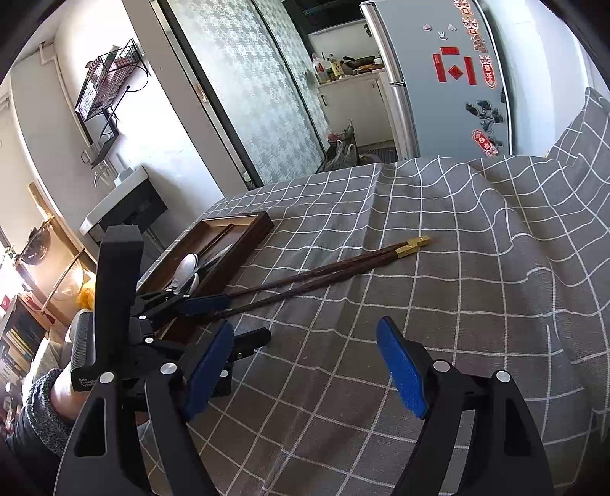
Query: Assess if the small sink cabinet located at x=126, y=206 is at a larger distance from the camera than pixel x=260, y=267.
Result: Yes.
Query: Estimate, in the real 3D scene, the distance from pixel x=301, y=136 to the small sink cabinet located at x=126, y=206.
Result: Just about 1.156 m.
Query: Depth to pixel x=384, y=230, please.
Result: About 0.242 m from the camera.
Query: What is the distance between the camera and pixel x=402, y=233?
Result: Approximately 0.228 m.
